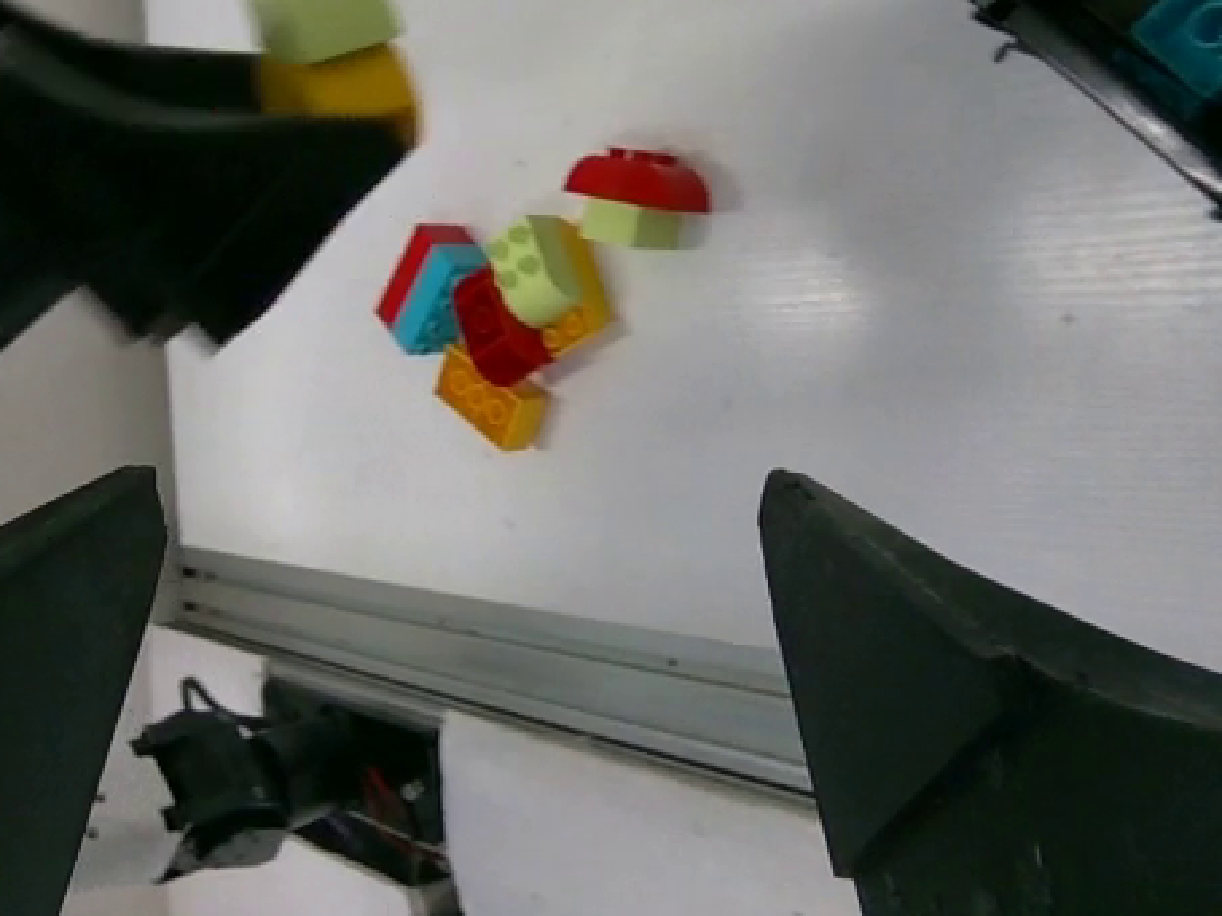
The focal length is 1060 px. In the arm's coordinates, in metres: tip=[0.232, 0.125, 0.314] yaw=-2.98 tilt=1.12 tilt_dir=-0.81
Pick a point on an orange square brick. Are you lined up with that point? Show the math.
Orange square brick: pixel (508, 417)
Spot straight below the gripper: (1168, 399)
Error right in the picture ≈ -0.294 m
Error up in the picture ≈ -0.025 m
Picture right, in the arm's axes = (cos(yaw), sin(yaw)) = (cos(-2.98), sin(-2.98)) = (-0.987, -0.161)
Picture up, in the arm's axes = (-sin(yaw), cos(yaw)) = (0.161, -0.987)
Move = error right × picture right + error up × picture up = -0.294 × (-0.987, -0.161) + (-0.025) × (0.161, -0.987) = (0.286, 0.072) m
New position = tip + move = (0.232, 0.125) + (0.286, 0.072) = (0.518, 0.197) m
Length of the move = √(0.286² + 0.072²) = 0.295 m
Lined up (within 0.02 m)? 0.295 ≥ 0.02, so no
